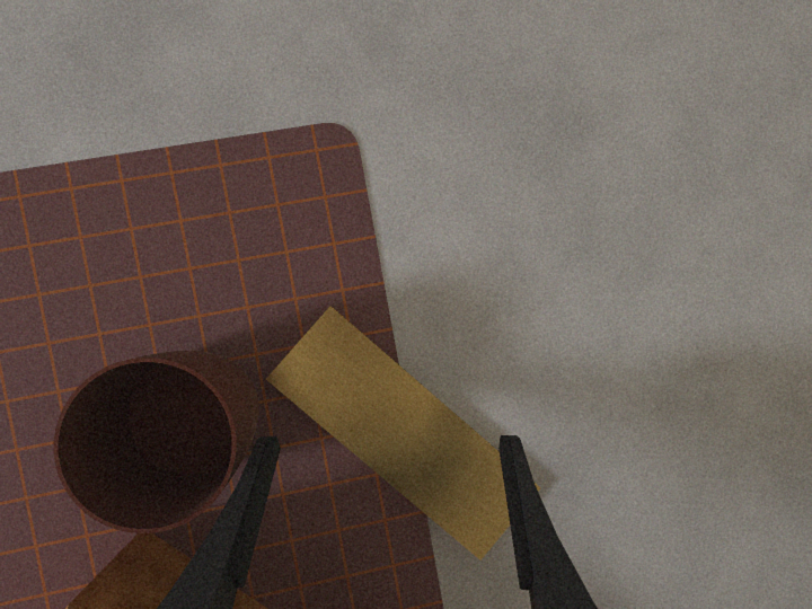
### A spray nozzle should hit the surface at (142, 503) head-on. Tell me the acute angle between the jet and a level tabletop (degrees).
~1°

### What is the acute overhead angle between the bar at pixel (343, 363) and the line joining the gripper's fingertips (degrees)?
~42°

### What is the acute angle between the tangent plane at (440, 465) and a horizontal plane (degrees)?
~0°

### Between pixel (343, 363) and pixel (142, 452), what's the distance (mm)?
~65 millimetres

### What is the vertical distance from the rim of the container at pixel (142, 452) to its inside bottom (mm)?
~33 millimetres

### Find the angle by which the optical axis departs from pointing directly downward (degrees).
~5°

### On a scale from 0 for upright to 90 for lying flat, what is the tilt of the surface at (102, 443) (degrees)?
~3°

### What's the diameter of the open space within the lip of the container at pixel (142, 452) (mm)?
~40 millimetres

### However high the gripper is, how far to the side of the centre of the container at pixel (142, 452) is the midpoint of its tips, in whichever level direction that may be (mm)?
~58 millimetres

